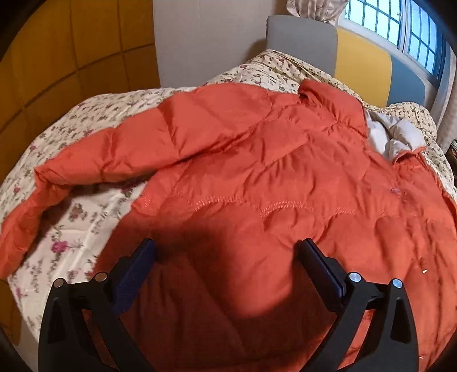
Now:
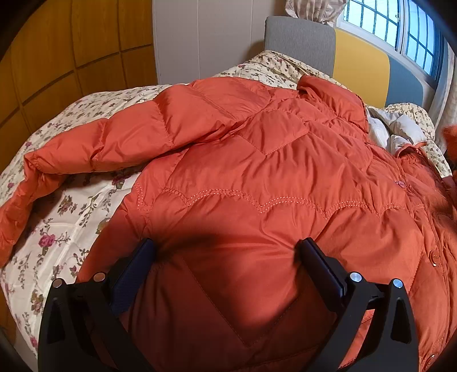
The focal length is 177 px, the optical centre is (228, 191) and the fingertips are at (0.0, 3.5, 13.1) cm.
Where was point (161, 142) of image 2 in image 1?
[168, 154]
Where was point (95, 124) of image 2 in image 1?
[102, 135]
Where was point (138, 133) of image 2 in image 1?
[145, 146]
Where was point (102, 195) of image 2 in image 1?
[112, 203]
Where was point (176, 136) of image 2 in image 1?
[182, 148]
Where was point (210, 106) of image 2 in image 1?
[213, 118]
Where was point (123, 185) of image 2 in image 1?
[132, 194]
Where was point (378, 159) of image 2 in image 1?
[375, 166]
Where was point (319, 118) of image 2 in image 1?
[318, 126]
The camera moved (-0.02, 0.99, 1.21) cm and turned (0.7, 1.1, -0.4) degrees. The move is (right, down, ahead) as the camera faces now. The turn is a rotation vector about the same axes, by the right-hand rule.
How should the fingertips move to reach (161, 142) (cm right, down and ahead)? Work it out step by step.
Same point in image 1: (168, 154)
Lens distortion: too large to triangulate
Estimated depth: about 13.9 cm
Right of the camera: about -5.7 cm
Down from the camera: about -4.2 cm
From the fingertips = (right, down, depth) - fingertips = (-5.7, -4.2, 13.9) - (0.0, 3.5, 13.1) = (-5.7, -7.7, 0.8) cm
Between the fingers? no
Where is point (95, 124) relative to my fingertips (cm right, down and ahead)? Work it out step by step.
Same point in image 1: (102, 135)
Lens distortion: too large to triangulate
Estimated depth: about 13.6 cm
Right of the camera: about -14.0 cm
Down from the camera: about -7.1 cm
From the fingertips = (right, down, depth) - fingertips = (-14.0, -7.1, 13.6) - (0.0, 3.5, 13.1) = (-14.0, -10.6, 0.5) cm
Between the fingers? no
